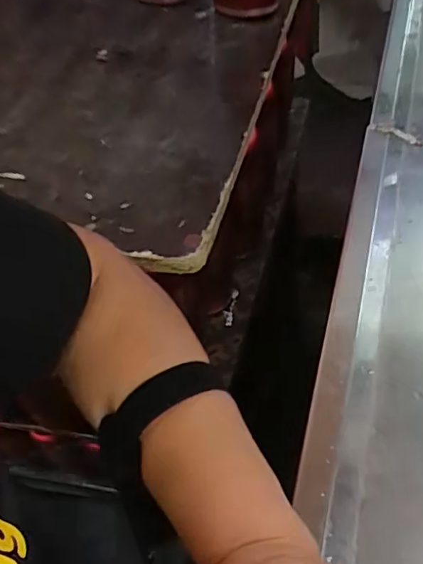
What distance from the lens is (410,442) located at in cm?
32.6

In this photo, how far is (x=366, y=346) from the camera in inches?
14.91

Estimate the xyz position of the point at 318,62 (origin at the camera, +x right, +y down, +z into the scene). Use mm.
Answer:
(388, -709, 1891)

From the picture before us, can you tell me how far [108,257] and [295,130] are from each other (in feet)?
1.842

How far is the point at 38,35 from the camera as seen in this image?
65.9 cm

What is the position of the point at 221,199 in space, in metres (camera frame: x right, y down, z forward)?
(0.014, -0.063, 0.460)

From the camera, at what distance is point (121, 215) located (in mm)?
463

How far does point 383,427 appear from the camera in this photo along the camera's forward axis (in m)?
0.334

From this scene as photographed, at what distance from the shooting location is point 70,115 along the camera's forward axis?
0.559 meters

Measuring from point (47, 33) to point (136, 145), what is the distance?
0.214m

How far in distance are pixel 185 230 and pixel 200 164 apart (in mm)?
81

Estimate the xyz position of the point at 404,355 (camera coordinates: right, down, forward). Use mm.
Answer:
(151, 59, 378)

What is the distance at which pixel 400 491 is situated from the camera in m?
0.302

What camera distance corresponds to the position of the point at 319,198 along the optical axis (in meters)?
1.383

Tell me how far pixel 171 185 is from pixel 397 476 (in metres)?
0.306

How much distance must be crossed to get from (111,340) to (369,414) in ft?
0.591

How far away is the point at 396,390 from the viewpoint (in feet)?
1.167
